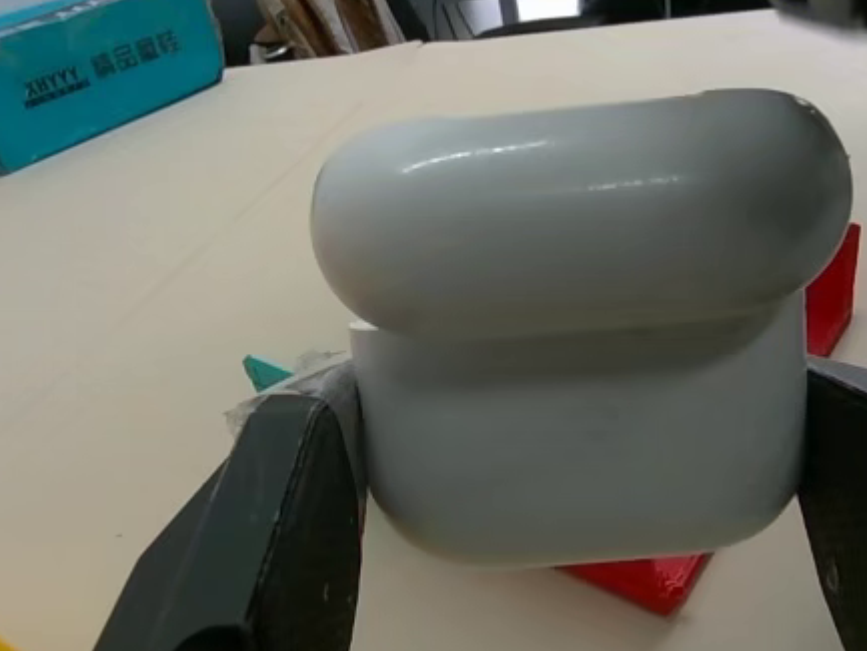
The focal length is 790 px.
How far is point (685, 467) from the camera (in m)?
0.08
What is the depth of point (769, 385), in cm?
8.3
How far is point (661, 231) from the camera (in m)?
0.07
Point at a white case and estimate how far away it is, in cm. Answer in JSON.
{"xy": [581, 323], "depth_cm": 7.7}
